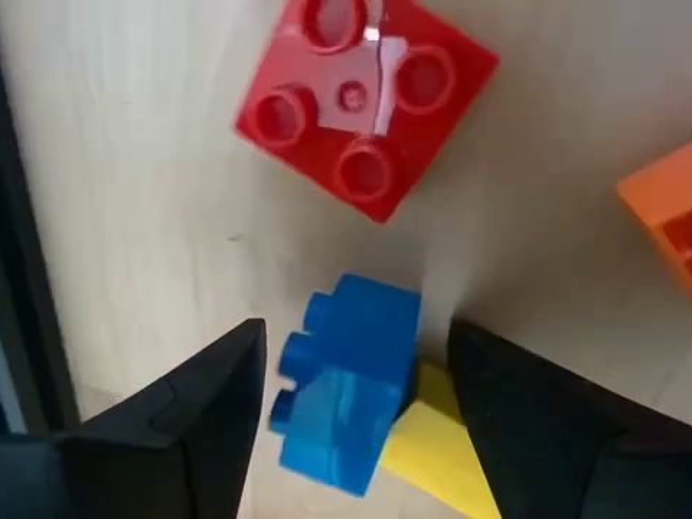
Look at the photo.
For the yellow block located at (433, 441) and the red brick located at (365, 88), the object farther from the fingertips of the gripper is the red brick.
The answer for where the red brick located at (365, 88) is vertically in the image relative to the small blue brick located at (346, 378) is up.
